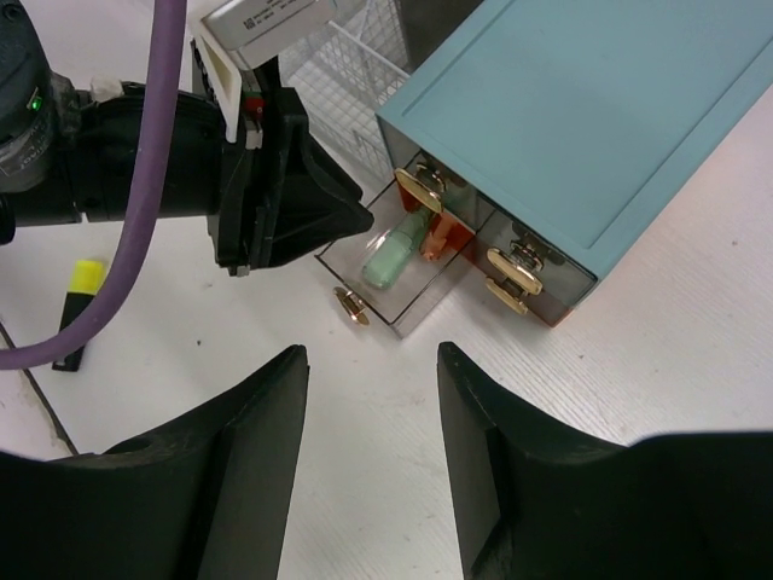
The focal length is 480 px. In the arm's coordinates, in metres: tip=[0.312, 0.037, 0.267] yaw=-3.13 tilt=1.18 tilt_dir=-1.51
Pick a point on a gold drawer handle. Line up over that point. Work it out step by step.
Gold drawer handle: at (513, 271)
Going straight down, the gripper lands at: (422, 408)
Offset right in the image ≈ 0.064 m
Offset up in the image ≈ 0.071 m
Image right, in the arm's axes = (cos(yaw), sin(yaw)) = (cos(-3.13), sin(-3.13)) = (-1.000, -0.012)
Image up, in the arm's axes = (-sin(yaw), cos(yaw)) = (0.012, -1.000)
Move = offset right × image right + offset up × image up = 0.064 × (-1.000, -0.012) + 0.071 × (0.012, -1.000) = (-0.063, -0.072) m
New position = tip + move = (0.312, 0.037) + (-0.063, -0.072) = (0.249, -0.035) m
Distance to move = √((-0.063)² + (-0.072)²) = 0.096 m
Already lined up (within 0.02 m)? 0.096 ≥ 0.02, so no
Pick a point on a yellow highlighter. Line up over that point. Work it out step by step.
Yellow highlighter: at (89, 272)
Going straight down, the gripper lands at: (422, 408)
Offset right in the image ≈ -0.313 m
Offset up in the image ≈ 0.131 m
Image right, in the arm's axes = (cos(yaw), sin(yaw)) = (cos(-3.13), sin(-3.13)) = (-1.000, -0.012)
Image up, in the arm's axes = (-sin(yaw), cos(yaw)) = (0.012, -1.000)
Move = offset right × image right + offset up × image up = -0.313 × (-1.000, -0.012) + 0.131 × (0.012, -1.000) = (0.315, -0.127) m
New position = tip + move = (0.312, 0.037) + (0.315, -0.127) = (0.627, -0.090) m
Distance to move = √(0.315² + (-0.127)²) = 0.340 m
Already lined up (within 0.02 m)? 0.340 ≥ 0.02, so no
